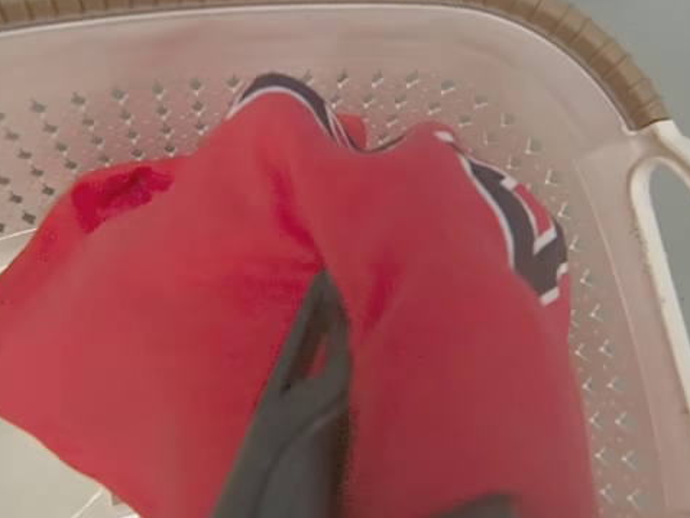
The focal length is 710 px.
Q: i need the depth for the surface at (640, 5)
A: About 39.4 cm.
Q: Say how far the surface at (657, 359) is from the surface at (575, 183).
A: About 7.3 cm.
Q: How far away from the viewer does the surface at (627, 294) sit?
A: About 26.2 cm.
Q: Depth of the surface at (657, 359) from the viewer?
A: About 25.1 cm.
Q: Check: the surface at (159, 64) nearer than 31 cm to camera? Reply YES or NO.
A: YES.
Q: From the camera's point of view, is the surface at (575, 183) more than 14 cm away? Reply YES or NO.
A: YES.
